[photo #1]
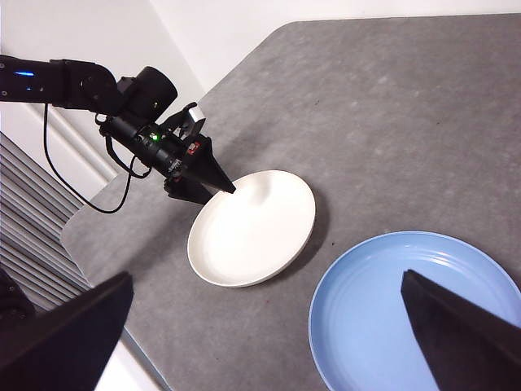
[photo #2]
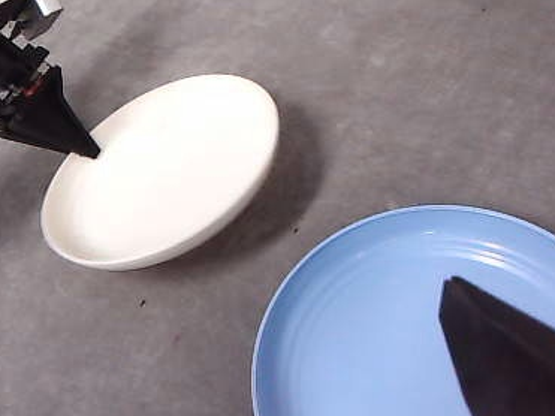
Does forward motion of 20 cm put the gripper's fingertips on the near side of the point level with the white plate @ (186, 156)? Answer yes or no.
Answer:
yes
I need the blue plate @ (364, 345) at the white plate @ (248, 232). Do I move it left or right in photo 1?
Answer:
left
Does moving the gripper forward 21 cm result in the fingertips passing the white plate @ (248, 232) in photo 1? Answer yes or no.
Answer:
no
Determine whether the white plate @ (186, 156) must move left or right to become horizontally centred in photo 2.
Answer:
right
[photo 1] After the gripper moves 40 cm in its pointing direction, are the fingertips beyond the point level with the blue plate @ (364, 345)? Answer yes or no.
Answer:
yes
